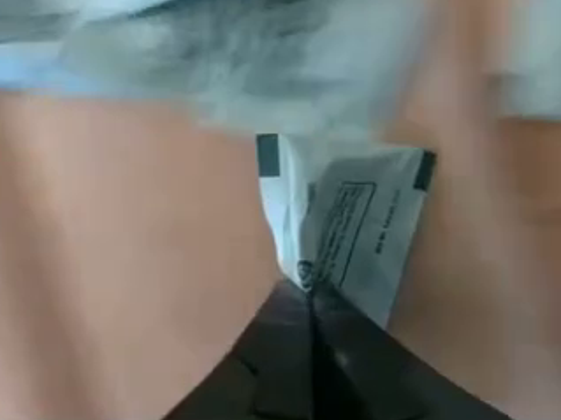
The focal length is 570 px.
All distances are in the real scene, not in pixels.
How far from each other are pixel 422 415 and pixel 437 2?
2.71 inches

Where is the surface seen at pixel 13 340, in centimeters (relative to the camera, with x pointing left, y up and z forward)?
(5.7, -2.8, 11.8)

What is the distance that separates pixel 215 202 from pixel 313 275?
0.024 meters

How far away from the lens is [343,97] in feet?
0.332

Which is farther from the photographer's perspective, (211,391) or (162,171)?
(162,171)

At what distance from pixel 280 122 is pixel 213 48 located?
0.018 meters

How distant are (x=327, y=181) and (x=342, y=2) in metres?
0.032

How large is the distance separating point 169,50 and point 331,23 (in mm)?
30

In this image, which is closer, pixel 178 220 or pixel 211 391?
pixel 211 391

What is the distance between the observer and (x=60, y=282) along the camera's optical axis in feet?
0.378

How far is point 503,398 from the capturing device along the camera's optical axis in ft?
0.334

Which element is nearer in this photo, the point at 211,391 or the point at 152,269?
the point at 211,391

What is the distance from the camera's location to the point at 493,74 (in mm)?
97

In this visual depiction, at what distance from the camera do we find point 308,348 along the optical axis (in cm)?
8.1

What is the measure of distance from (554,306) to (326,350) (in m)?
0.044

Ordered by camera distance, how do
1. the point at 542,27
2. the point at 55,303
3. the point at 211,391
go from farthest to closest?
the point at 55,303 > the point at 542,27 > the point at 211,391

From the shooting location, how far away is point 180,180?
0.358 ft

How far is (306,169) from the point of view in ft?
0.310

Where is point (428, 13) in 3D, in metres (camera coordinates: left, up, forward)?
(-0.025, 0.034, 0.098)

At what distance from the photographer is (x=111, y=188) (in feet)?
0.366

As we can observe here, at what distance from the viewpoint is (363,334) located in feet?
0.274

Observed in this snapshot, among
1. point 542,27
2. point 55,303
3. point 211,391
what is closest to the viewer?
point 211,391

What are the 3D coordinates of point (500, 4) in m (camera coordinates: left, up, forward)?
(-0.036, 0.034, 0.096)
